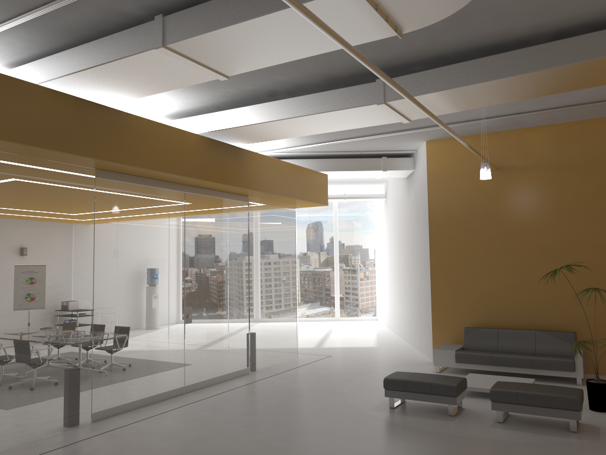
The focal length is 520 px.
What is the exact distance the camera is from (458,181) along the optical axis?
10492mm

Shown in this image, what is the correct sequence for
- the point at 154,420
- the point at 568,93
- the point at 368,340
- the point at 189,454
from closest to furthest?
the point at 189,454 → the point at 154,420 → the point at 568,93 → the point at 368,340

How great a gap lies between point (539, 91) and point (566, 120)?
3526 mm

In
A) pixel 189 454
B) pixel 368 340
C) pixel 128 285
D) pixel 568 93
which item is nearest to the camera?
pixel 189 454

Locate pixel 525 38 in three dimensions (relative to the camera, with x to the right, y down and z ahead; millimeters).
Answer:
(2534, -2149, 5984)

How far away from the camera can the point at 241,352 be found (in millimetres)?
9492

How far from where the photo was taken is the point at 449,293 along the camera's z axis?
34.3 ft

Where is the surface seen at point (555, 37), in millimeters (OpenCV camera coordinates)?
(2861, -2157, 5949)

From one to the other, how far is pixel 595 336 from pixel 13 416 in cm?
895

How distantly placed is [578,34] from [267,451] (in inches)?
225

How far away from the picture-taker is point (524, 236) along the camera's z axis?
32.2 feet

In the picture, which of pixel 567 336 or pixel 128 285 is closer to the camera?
pixel 128 285

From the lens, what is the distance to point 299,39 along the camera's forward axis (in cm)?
500

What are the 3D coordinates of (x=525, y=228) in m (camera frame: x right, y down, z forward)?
(4.17, 0.02, 9.82)

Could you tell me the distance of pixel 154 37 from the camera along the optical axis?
5.13 m

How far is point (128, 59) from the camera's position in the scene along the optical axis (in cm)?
542

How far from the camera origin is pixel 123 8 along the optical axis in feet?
16.9

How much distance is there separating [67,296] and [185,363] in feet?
7.94

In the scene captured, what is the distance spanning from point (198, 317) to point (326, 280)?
10477mm

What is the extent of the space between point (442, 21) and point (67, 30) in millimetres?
3994

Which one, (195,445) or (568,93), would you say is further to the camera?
(568,93)

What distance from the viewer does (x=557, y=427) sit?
20.5ft

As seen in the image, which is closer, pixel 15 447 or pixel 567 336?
pixel 15 447
